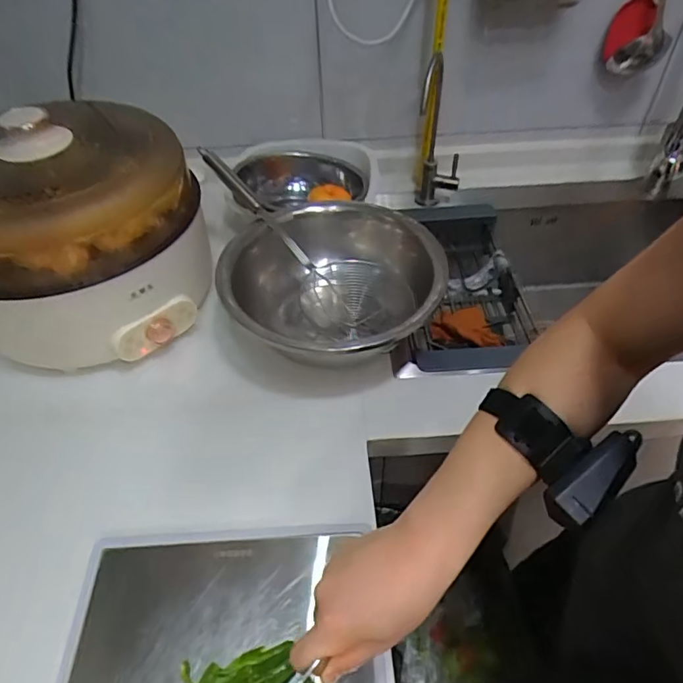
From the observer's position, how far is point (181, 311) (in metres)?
0.690

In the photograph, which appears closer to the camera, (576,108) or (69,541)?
(69,541)

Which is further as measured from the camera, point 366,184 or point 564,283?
point 564,283

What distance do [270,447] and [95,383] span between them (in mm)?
233

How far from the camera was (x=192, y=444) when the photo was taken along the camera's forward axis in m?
0.617

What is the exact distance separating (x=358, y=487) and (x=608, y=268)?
2.417ft

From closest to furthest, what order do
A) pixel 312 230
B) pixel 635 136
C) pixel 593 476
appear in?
pixel 593 476 → pixel 312 230 → pixel 635 136

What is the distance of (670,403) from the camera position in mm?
601

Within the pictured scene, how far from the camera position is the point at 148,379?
65.7cm

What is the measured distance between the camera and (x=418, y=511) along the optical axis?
1.193ft

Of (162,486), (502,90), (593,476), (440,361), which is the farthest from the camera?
(502,90)

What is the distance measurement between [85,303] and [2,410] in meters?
0.179

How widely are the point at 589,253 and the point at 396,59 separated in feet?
1.672

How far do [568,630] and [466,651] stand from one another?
0.242 m

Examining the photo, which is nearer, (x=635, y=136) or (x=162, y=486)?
(x=162, y=486)

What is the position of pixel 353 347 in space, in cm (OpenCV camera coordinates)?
(1.4, 0.7, 57.8)

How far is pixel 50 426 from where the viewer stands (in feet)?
2.000

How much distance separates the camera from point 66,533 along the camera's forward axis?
554 millimetres

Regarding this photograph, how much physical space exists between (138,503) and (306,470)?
0.622ft

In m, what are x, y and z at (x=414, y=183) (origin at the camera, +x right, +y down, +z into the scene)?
(0.136, -0.295, 0.969)

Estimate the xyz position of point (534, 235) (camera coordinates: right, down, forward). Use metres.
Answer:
(0.361, -0.197, 0.971)

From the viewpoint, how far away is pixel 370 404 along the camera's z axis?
0.649m

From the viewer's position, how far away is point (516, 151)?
0.951 m
